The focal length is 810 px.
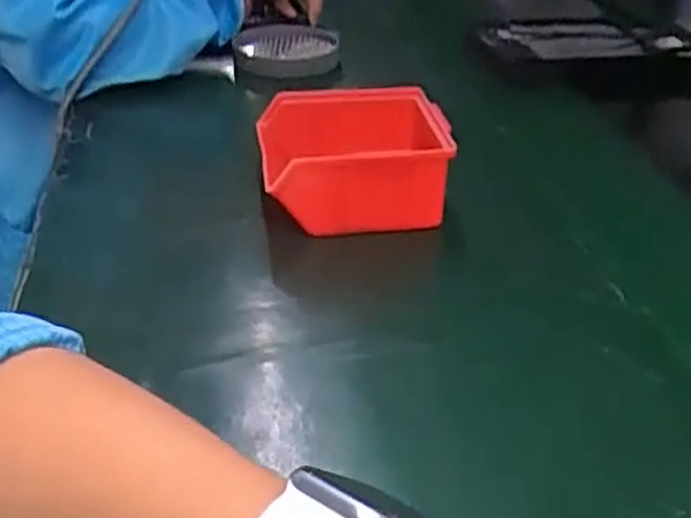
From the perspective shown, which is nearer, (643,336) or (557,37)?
(643,336)

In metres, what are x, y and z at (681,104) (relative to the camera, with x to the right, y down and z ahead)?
(0.361, -0.166, 0.862)

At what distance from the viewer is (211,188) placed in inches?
27.87

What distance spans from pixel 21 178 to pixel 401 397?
1.685 ft

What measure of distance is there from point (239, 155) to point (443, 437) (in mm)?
331

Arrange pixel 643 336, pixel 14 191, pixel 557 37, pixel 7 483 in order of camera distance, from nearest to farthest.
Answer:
pixel 7 483, pixel 643 336, pixel 14 191, pixel 557 37

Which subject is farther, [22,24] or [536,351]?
[22,24]

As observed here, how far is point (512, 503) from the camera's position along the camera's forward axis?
0.527 meters

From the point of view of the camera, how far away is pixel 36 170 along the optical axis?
0.807 meters

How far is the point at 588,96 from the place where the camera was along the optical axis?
2.847 ft

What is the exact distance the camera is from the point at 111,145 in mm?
736

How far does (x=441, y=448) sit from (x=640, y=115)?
527 mm

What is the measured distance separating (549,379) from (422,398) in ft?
0.251

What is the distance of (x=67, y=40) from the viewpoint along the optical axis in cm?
70.6

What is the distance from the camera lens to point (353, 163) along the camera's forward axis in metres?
0.542

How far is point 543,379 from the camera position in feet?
1.582

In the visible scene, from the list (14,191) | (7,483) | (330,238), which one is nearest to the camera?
(7,483)

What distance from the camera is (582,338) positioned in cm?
46.7

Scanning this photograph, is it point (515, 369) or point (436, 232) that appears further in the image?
point (436, 232)

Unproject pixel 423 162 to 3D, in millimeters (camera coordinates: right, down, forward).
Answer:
(53, -65, 549)

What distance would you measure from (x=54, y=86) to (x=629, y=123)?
0.589m

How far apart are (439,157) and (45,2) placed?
14.73 inches

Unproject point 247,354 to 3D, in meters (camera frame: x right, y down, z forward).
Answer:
(-0.057, 0.055, 0.473)
